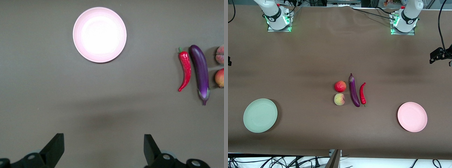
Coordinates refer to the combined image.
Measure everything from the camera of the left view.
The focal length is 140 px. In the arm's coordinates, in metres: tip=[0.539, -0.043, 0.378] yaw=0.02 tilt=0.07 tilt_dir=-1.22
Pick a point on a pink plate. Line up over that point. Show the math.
Pink plate: pixel (100, 34)
Going straight down, the gripper lands at: (108, 85)
Error right in the picture ≈ -0.025 m
Error up in the picture ≈ 0.198 m
Picture right, in the arm's axes = (cos(yaw), sin(yaw)) = (cos(0.02), sin(0.02)) = (1.000, 0.020)
Picture up, in the arm's axes = (-sin(yaw), cos(yaw)) = (-0.020, 1.000)
Move = error right · picture right + error up · picture up = -0.025 · (1.000, 0.020) + 0.198 · (-0.020, 1.000) = (-0.029, 0.198) m
Target = tip + move = (0.539, -0.043) + (-0.029, 0.198) = (0.510, 0.155) m
Length of the move = √((-0.029)² + 0.198²) = 0.200 m
Already lined up (within 0.02 m)? 0.200 ≥ 0.02, so no
